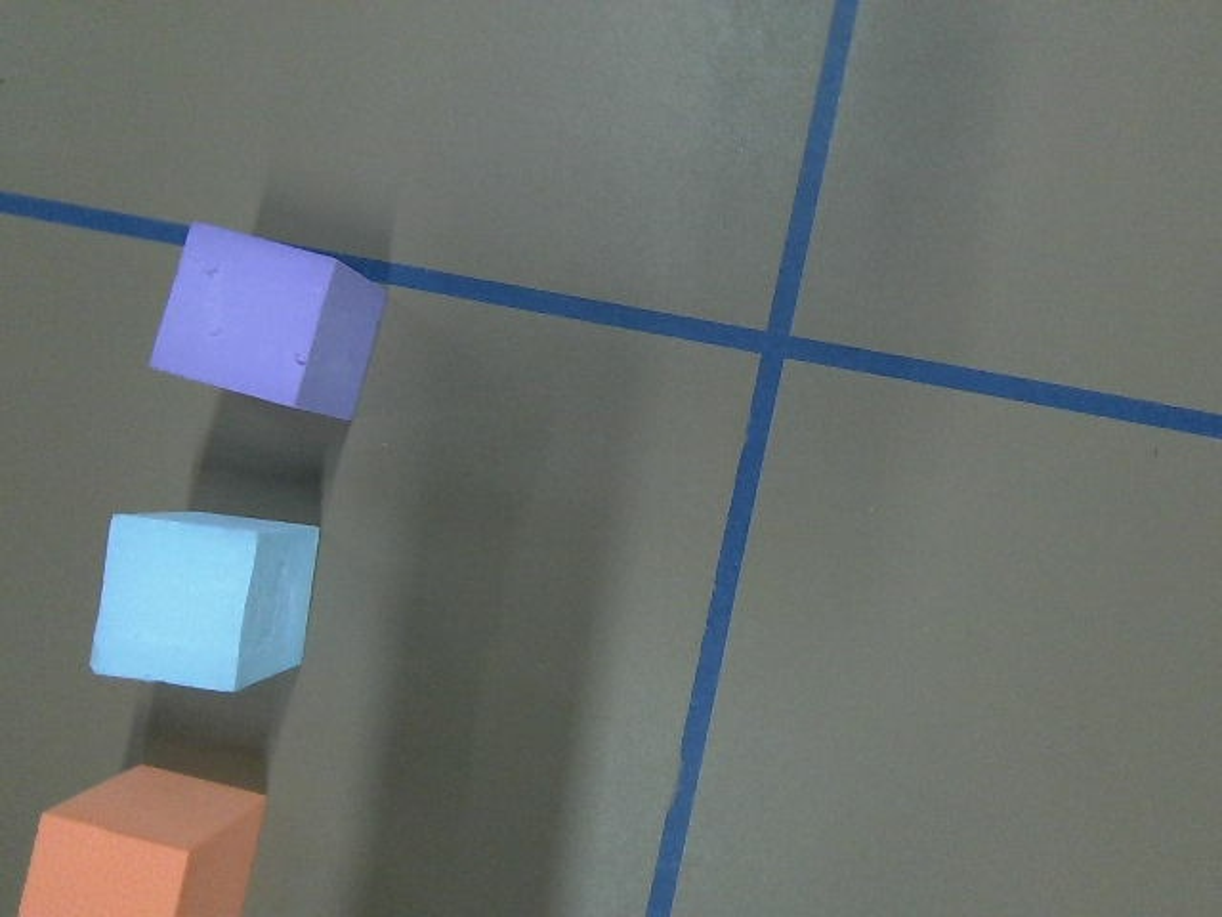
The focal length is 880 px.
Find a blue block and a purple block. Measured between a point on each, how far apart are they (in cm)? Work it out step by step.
Blue block: at (205, 591), depth: about 32.3 cm
Purple block: at (270, 319), depth: about 32.8 cm
Difference across the image: about 10.3 cm
Depth difference = 32.8 - 32.3 = 0.5 cm
Total distance = sqrt(difference across the image^2 + depth difference^2) = sqrt(10.3^2 + 0.5^2) = 10.3 cm
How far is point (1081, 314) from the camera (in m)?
0.384
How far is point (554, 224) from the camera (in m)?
0.403
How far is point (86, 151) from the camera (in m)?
0.421
